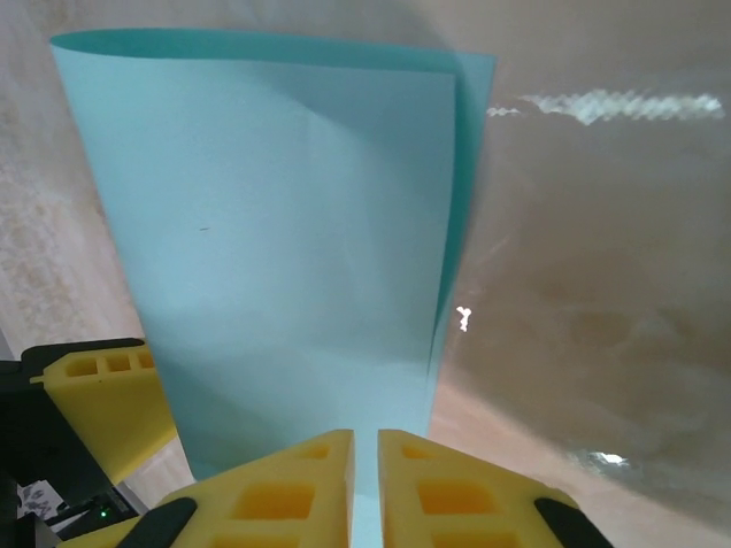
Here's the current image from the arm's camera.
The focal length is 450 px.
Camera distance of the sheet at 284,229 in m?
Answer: 0.098 m
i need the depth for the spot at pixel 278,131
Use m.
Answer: 0.088 m
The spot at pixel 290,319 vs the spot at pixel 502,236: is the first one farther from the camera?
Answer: yes
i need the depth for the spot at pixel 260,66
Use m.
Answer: 0.083 m
